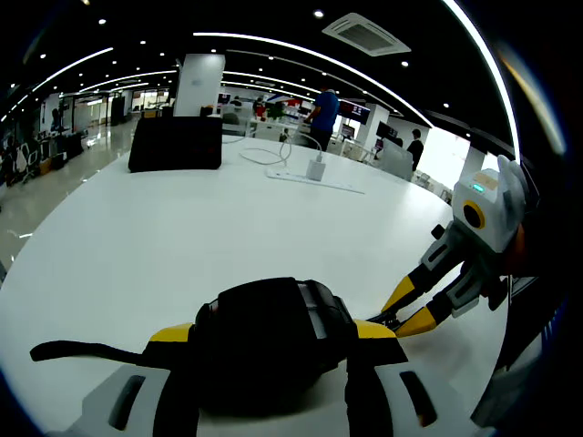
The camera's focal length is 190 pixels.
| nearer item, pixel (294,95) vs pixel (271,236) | pixel (271,236) |
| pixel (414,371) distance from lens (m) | 0.05 |
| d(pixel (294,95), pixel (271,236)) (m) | 6.46 |
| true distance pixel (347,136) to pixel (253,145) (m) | 3.70 |
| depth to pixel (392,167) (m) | 1.46 |
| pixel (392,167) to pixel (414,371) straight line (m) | 1.81 |
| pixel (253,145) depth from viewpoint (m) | 0.75 |
